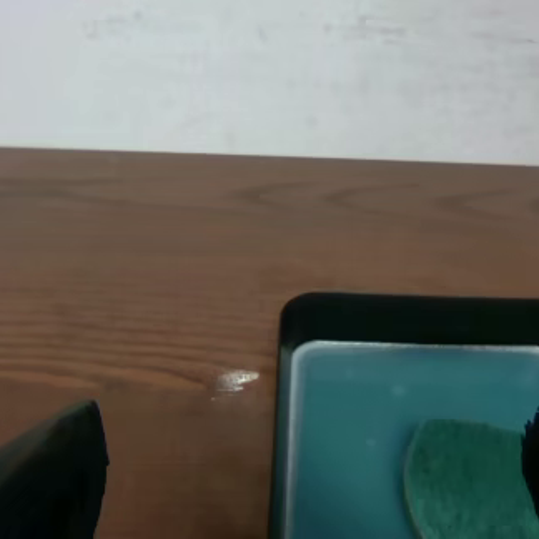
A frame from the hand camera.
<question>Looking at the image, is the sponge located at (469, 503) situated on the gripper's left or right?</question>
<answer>right</answer>
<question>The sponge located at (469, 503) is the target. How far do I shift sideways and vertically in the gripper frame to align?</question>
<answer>right by 2.6 inches / down by 5.3 inches</answer>
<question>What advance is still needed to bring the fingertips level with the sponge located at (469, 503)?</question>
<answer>approx. 3.5 inches</answer>
